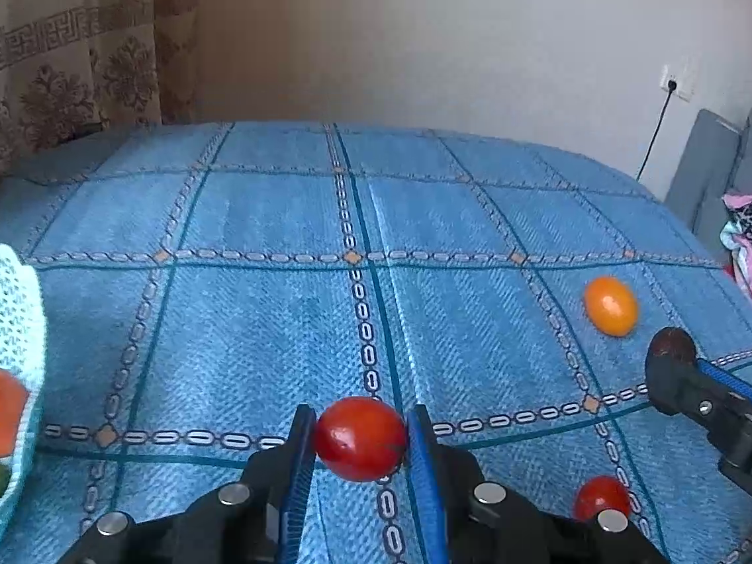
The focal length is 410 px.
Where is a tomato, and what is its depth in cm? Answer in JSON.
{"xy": [361, 439], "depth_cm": 10.8}
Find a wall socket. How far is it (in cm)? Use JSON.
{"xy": [669, 71], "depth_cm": 90.0}
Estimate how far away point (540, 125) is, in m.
1.074
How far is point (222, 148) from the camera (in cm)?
37.0
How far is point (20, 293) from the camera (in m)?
0.151
